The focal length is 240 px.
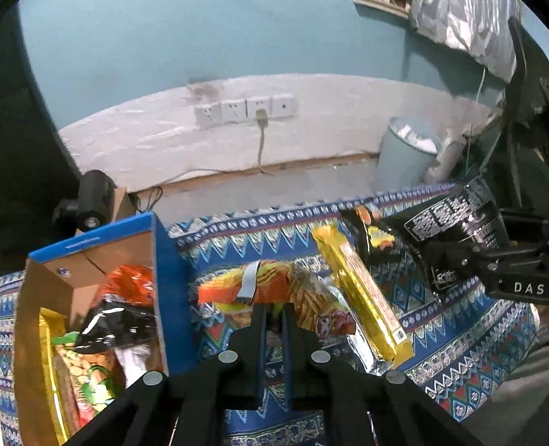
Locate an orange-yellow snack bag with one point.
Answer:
[272, 290]

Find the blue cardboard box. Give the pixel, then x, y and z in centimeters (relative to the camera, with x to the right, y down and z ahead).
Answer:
(171,280), at (-10.8, 5.9, 23.4)

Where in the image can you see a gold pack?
(359, 292)

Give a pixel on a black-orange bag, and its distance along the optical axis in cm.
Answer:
(371, 233), 32.3 cm

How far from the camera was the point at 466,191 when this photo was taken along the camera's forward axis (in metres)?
0.146

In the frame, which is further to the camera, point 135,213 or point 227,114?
point 135,213

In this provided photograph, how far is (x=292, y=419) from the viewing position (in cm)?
19.9

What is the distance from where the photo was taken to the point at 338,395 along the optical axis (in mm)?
54

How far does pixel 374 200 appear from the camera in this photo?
392mm

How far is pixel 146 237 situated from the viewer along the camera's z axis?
0.258 meters

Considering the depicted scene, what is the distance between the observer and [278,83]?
70.7 cm

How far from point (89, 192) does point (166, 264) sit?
2.185 ft

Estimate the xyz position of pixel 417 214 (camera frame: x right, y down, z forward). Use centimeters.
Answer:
(10.7, -0.9, 16.1)

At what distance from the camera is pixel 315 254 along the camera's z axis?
343 mm

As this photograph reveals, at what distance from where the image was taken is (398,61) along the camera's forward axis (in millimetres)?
678

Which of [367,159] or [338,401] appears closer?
[338,401]

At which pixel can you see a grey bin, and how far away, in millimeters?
(403, 157), 785 millimeters

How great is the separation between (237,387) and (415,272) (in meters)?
0.368

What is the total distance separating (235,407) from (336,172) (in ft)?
3.356

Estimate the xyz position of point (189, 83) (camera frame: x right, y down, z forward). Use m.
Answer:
(-0.256, -0.433, 0.628)

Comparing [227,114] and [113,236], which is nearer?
[113,236]

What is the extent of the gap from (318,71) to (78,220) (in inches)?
36.45
